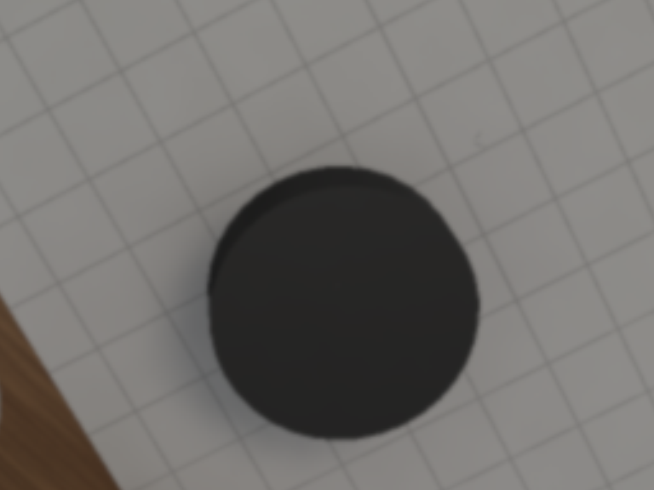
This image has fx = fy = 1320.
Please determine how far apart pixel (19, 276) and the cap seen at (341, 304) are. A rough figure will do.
approx. 0.05 m
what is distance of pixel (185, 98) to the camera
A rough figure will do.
approx. 0.19 m
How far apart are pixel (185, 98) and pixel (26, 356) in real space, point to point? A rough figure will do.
approx. 0.05 m
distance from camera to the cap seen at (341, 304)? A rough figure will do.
approx. 0.19 m
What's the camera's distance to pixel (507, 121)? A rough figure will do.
approx. 0.19 m
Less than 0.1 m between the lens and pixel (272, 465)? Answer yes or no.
no
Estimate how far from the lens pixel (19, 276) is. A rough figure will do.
approx. 0.19 m
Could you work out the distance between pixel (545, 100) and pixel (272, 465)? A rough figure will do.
approx. 0.07 m
